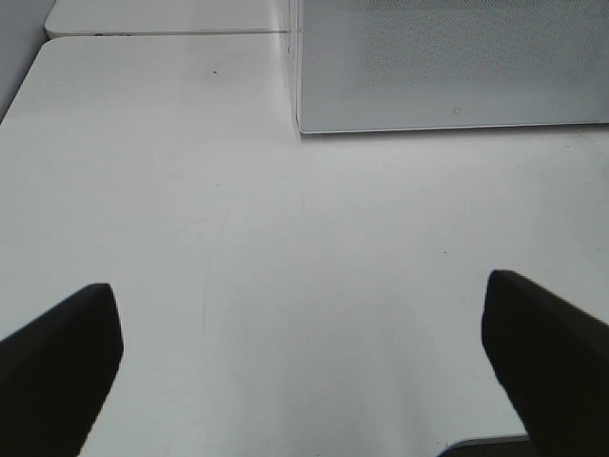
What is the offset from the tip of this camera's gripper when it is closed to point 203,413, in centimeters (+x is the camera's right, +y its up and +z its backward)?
(-7.4, -12.1, -22.9)

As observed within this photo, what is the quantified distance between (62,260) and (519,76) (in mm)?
497

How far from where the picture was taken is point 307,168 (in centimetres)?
52.4

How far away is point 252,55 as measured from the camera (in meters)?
0.673

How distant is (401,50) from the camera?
47.2 centimetres

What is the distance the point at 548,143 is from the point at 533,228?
0.459 feet

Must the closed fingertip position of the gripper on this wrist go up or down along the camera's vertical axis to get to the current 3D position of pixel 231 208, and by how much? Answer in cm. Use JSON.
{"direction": "up", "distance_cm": 3.0}

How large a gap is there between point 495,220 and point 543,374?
408 millimetres

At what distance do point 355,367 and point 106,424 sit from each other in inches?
7.47

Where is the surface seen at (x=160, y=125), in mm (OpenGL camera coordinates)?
(-172, 99, -568)

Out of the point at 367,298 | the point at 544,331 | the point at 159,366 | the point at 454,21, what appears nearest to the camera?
the point at 544,331

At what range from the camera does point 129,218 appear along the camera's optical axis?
472 millimetres

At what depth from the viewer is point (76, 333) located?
0.328 feet

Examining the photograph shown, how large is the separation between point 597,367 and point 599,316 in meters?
0.393

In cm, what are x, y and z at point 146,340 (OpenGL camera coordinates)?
(-12.9, -10.9, -38.8)

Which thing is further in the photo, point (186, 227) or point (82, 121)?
point (82, 121)

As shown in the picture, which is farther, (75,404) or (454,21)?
(454,21)

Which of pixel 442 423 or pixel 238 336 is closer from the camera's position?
pixel 442 423

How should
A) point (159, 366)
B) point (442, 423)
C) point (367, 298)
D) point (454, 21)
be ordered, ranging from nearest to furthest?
point (442, 423), point (159, 366), point (367, 298), point (454, 21)

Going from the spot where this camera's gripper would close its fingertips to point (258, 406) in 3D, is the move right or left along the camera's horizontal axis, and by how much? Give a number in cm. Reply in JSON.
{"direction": "left", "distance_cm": 3.3}

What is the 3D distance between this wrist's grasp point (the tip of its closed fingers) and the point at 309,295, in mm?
300

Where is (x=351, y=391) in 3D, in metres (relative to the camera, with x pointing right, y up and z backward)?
(0.037, -0.141, -0.363)

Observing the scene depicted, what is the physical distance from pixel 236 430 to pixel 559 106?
0.485 metres

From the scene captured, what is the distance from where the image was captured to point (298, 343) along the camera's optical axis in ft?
1.271

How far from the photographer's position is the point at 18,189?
49.5cm

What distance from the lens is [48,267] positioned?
0.433 meters

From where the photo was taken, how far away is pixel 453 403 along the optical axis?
35.9 cm
